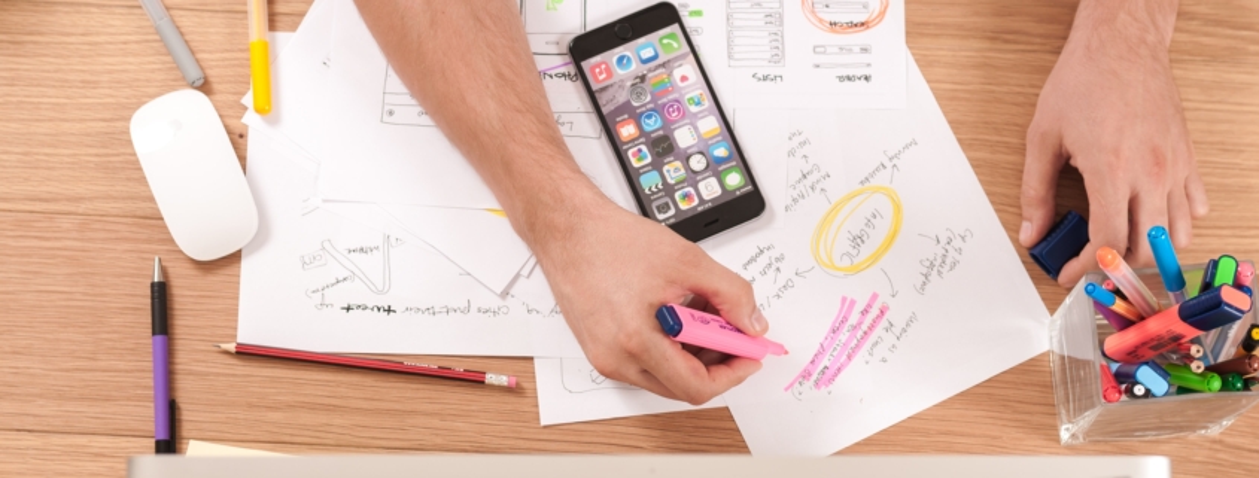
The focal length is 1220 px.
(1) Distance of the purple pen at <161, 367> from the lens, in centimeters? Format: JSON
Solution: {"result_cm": 75.7}
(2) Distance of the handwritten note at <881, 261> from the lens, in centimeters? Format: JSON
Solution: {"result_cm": 78.2}
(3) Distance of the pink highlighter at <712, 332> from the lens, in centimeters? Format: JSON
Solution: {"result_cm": 70.2}
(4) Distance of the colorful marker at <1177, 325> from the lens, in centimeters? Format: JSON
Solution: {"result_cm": 65.1}
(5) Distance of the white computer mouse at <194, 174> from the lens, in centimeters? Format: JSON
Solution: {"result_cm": 78.2}
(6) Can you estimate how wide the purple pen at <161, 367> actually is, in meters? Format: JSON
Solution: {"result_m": 0.009}
